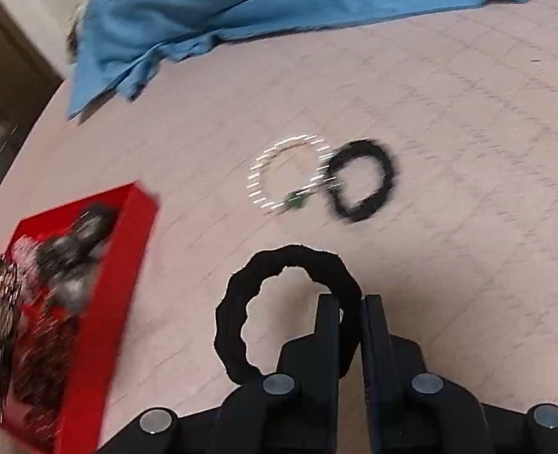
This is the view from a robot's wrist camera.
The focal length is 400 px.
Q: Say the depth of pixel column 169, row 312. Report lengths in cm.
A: 27.2 centimetres
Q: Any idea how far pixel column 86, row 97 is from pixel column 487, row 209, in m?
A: 0.620 metres
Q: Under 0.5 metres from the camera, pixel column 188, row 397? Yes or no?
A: yes
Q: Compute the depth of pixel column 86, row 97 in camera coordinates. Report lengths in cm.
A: 58.1 centimetres
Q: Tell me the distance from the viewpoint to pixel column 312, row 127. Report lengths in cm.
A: 30.4 centimetres
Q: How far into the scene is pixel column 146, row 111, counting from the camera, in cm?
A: 48.1 centimetres
